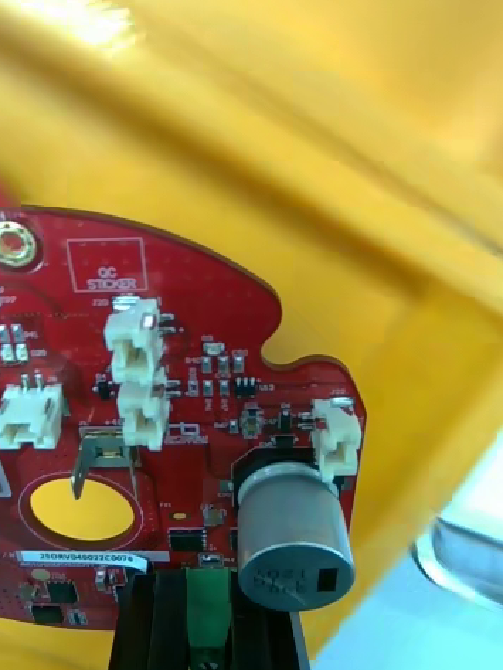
sensor-to-surface at 500,577 distance ... 11.0 in
lens-to-surface at 424,296 distance ... 8.9 in
viewer distance to the surface at 305,92 ... 5.7 in
front-most of the surface at 471,571, the surface at 216,80 ... the surface at 216,80
distance camera to the surface at 427,584 ... 12.1 in
depth at the surface at 377,102 ... 8.3 in
